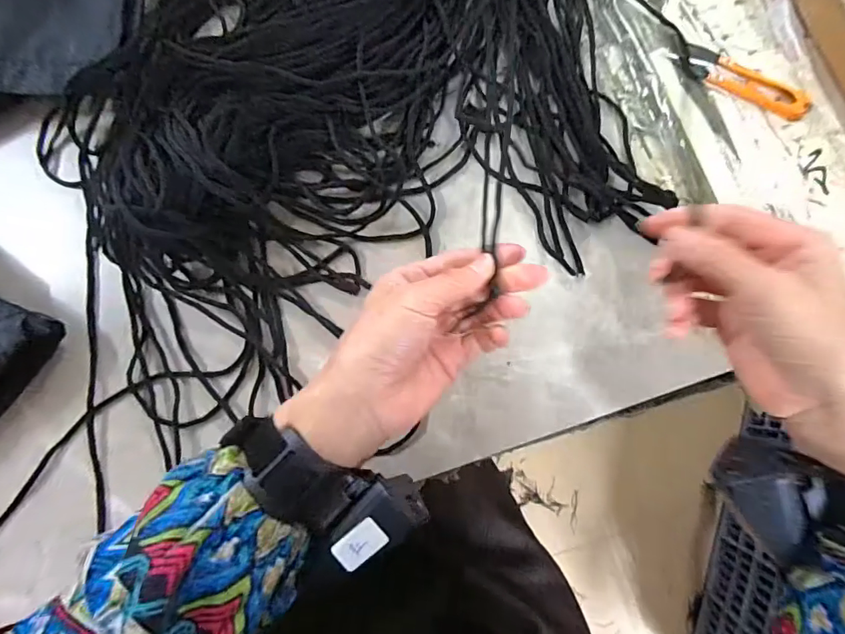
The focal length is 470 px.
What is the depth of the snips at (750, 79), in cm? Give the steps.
Opposite edges: (675, 53), (809, 112)
Real size ≈ 10.3 cm
Size in the image = √((809 − 675)² + (112 − 53)²) = 146 px
Distance from the camera = focal length × real size ÷ size in the image = 470 × 10.3 ÷ 146 = 33.2 cm
